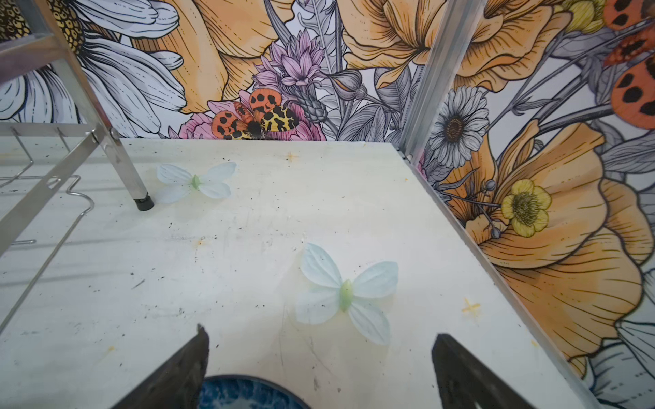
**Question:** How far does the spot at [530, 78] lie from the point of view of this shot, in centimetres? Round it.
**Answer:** Close to 27 cm.

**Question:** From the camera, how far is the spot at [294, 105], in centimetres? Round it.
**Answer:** 41 cm.

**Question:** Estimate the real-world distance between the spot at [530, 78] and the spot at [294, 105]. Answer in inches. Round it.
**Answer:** It comes to 13 in.

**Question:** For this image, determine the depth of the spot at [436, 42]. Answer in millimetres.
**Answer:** Its depth is about 372 mm.

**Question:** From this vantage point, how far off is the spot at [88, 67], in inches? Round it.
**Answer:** The spot at [88, 67] sits about 13 in away.

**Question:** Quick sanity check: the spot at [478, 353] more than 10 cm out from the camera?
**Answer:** Yep.

